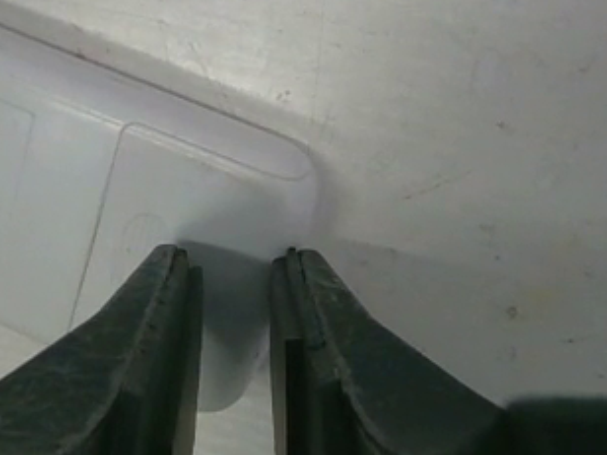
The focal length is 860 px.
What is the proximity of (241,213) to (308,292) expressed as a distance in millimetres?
31

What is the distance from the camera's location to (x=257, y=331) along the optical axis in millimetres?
154

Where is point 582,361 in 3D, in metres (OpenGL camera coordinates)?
(0.049, -0.024, -0.158)

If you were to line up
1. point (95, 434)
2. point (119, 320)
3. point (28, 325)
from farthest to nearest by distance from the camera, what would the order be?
point (28, 325)
point (119, 320)
point (95, 434)

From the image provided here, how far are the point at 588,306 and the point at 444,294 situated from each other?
25 millimetres

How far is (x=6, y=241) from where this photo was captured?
0.156m

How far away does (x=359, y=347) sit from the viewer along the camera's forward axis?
0.320 ft

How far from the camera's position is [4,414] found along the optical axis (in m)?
0.075

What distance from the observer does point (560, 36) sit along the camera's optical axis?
0.140 metres

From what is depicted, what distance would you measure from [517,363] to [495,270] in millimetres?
18

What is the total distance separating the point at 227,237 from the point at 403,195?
0.107ft

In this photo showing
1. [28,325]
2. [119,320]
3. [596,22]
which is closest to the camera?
[119,320]

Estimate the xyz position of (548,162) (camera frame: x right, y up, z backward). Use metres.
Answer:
(0.041, 0.011, -0.148)

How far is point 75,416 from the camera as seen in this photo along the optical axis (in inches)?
2.94

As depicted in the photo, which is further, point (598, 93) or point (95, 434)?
point (598, 93)

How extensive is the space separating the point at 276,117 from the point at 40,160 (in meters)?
0.043

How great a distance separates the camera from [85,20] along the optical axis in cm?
15.7

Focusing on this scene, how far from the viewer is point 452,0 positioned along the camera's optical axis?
142 millimetres

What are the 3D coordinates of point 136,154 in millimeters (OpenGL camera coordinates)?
(-29, 13, -145)

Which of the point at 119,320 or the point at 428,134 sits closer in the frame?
the point at 119,320

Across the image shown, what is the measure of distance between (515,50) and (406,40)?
18 millimetres

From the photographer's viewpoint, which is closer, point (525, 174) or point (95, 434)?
point (95, 434)

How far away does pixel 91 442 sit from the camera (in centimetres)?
6.5
